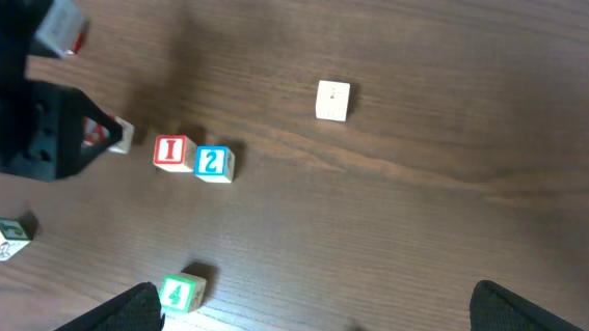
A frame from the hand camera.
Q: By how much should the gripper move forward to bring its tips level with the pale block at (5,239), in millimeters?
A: 193 millimeters
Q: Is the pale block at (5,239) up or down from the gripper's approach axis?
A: down
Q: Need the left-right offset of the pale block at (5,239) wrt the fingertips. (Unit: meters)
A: left by 0.290 meters
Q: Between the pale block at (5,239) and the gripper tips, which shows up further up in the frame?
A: the pale block at (5,239)
